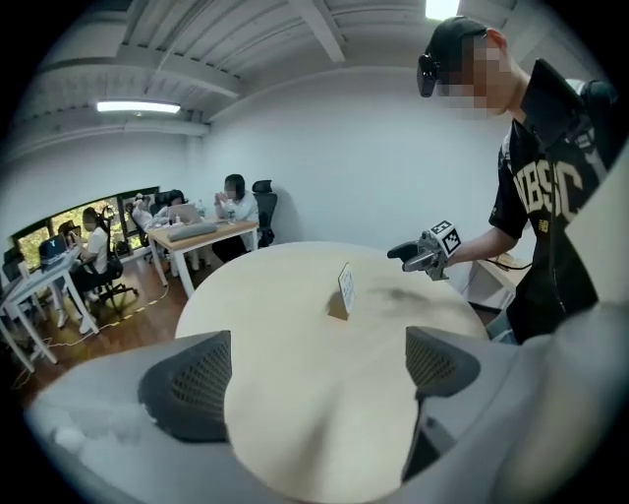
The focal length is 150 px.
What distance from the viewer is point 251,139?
174.8 centimetres

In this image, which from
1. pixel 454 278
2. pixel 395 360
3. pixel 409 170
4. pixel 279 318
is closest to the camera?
pixel 395 360

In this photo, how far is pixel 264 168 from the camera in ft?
6.066

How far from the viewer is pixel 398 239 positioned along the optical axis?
1.541 metres

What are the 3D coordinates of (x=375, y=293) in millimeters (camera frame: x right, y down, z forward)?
(183, 119, 458)

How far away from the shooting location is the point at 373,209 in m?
1.529

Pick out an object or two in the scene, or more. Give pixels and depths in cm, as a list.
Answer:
- stand (347, 288): 36.3 cm

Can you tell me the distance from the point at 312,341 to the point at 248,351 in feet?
0.434

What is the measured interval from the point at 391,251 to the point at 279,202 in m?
1.868

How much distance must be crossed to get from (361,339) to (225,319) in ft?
1.060

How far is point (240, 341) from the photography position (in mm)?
266

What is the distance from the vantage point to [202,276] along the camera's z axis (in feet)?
5.521

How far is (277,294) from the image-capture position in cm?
42.7

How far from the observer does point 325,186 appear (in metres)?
1.639

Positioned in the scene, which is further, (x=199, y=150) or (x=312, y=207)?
(x=199, y=150)

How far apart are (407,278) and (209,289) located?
0.718 m

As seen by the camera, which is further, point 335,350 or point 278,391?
point 335,350

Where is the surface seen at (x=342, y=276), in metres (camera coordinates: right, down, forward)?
(0.053, 0.044, 0.342)
